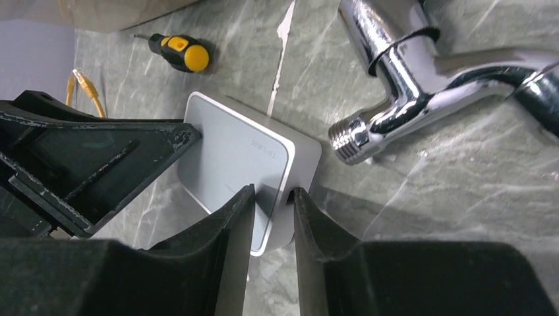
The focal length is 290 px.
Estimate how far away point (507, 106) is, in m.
0.097
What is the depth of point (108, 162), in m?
0.166
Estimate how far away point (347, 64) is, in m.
0.139
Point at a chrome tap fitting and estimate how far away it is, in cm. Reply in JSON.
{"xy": [434, 83], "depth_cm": 9.3}
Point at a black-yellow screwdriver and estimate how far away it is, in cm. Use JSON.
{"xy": [179, 49], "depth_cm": 19.8}
